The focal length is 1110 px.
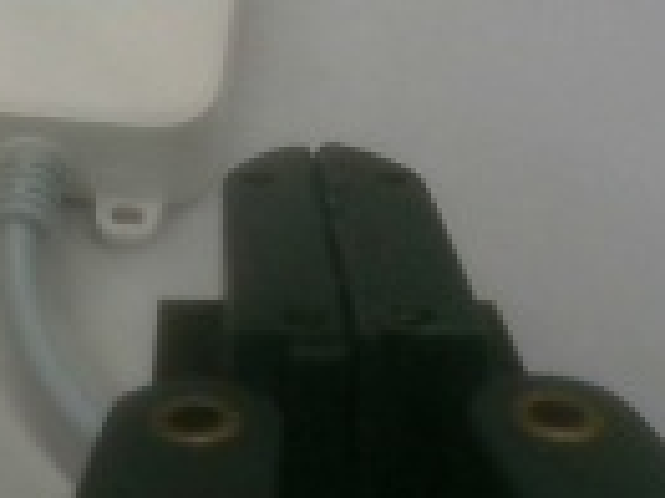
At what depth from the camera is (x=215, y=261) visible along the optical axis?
0.737 ft

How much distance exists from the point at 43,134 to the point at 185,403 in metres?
0.144

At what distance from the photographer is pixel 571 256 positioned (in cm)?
23.4

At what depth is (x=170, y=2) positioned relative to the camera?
0.222 m

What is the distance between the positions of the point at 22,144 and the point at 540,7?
5.23 inches

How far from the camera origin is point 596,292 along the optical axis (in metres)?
0.230

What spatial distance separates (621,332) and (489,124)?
0.055m

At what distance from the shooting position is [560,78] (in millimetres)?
260

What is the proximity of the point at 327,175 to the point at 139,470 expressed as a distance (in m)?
0.057

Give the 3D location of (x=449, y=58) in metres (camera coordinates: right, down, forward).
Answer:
(0.027, -0.045, 0.260)

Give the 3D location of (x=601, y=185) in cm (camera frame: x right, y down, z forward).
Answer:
(5.7, -1.4, 24.5)

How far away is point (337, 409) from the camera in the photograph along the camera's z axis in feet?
0.272

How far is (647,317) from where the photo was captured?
228 millimetres

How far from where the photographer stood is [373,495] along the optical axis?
83 millimetres

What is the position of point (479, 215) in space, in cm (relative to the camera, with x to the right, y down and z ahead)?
(3.0, -0.7, 23.8)

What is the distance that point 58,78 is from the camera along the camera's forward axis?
209 millimetres
